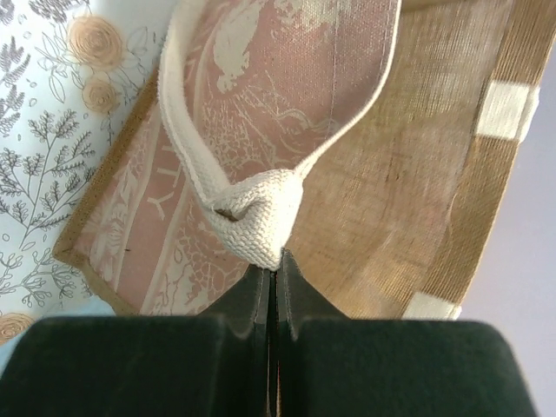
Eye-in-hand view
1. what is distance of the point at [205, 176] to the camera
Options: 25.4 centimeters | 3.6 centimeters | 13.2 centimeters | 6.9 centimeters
13.2 centimeters
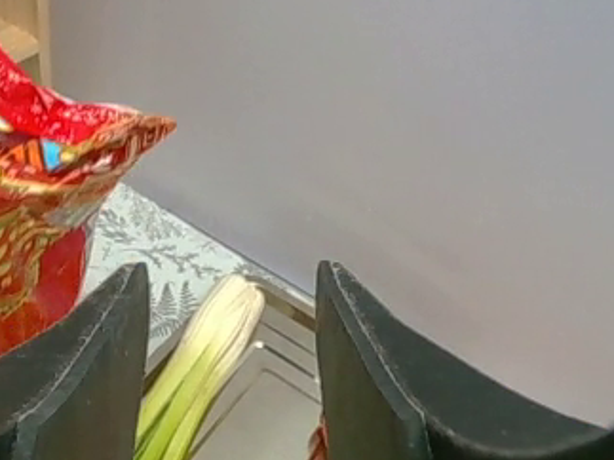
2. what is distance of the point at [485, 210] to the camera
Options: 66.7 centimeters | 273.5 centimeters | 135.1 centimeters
66.7 centimeters
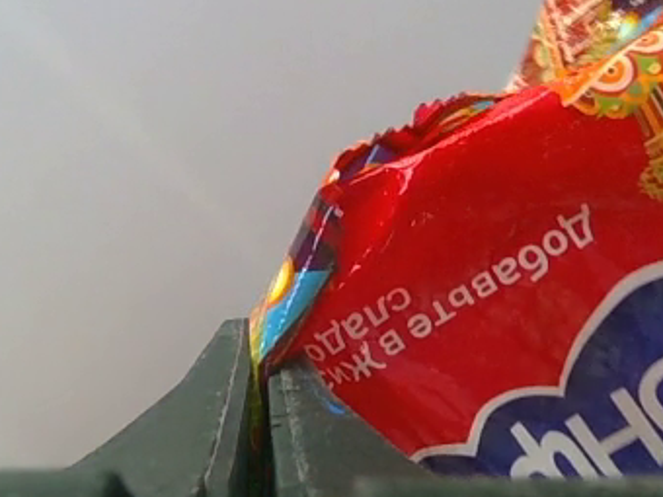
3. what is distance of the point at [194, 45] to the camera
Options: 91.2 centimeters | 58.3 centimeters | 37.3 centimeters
37.3 centimeters
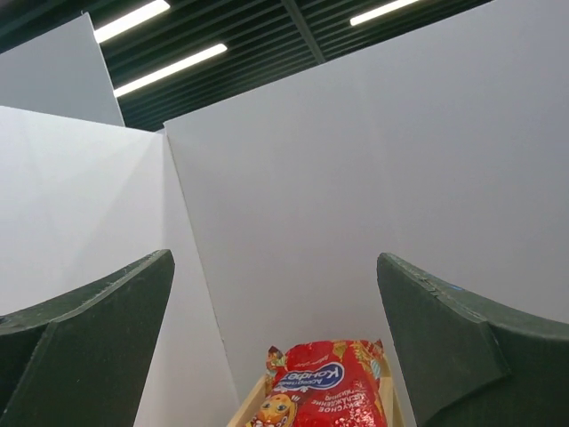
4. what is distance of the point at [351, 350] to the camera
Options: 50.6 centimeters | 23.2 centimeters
50.6 centimeters
